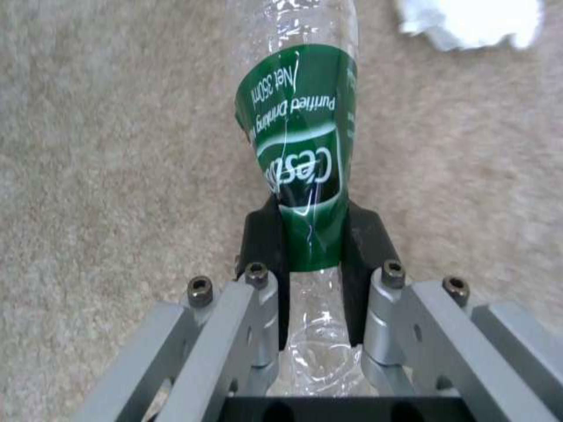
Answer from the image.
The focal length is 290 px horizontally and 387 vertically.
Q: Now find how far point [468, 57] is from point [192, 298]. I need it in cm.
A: Close to 19.7 cm.
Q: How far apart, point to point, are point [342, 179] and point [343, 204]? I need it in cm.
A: About 0.8 cm.
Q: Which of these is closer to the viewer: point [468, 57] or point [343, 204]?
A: Point [343, 204] is the nearer one.
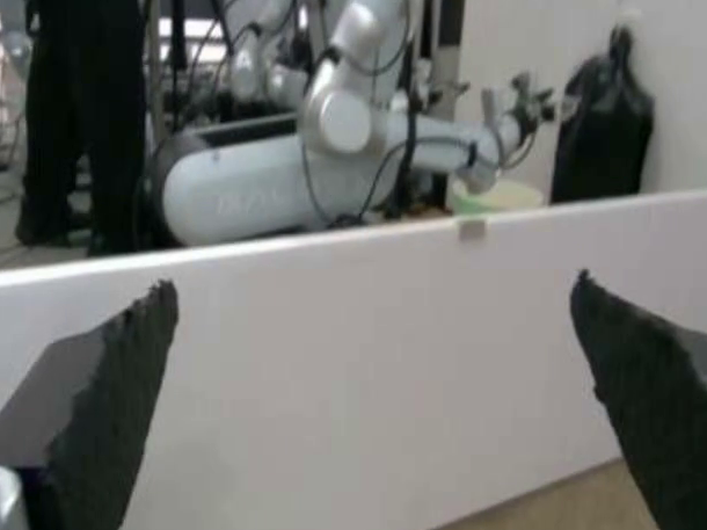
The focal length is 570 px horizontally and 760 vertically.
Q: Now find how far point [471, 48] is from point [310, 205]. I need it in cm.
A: Close to 123.4 cm.
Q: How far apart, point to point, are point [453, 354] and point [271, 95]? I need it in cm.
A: About 78.5 cm.
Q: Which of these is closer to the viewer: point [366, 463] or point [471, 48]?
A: Point [366, 463] is the nearer one.
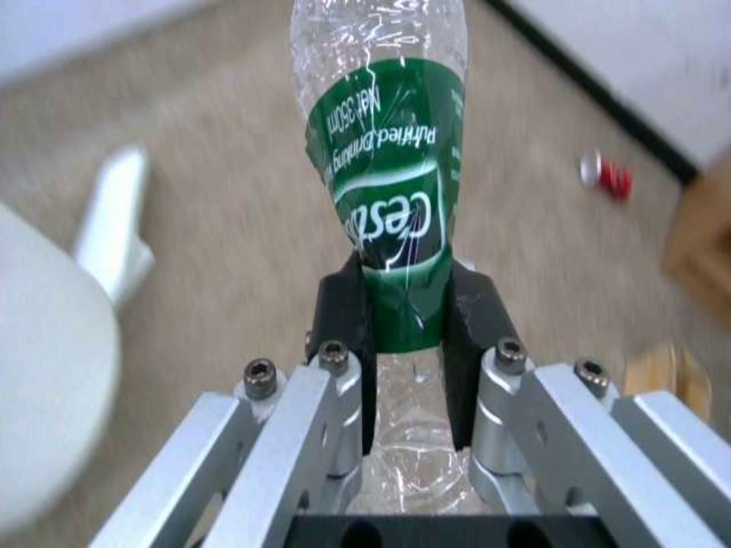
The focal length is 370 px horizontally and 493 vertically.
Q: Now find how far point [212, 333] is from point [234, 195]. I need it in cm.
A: Close to 21.8 cm.
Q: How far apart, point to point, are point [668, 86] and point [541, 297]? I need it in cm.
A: About 60.2 cm.
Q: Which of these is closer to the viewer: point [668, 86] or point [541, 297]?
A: Point [541, 297] is the nearer one.
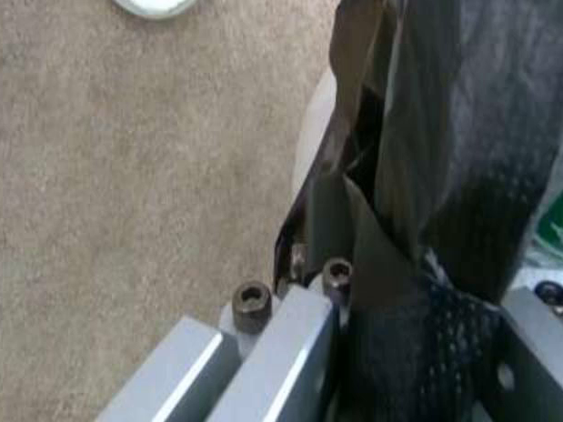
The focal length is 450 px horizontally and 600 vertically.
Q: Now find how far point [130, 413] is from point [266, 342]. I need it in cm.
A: Close to 2.3 cm.
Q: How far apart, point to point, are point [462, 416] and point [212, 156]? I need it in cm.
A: About 34.9 cm.
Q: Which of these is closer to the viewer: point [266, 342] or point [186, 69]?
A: Point [266, 342] is the nearer one.
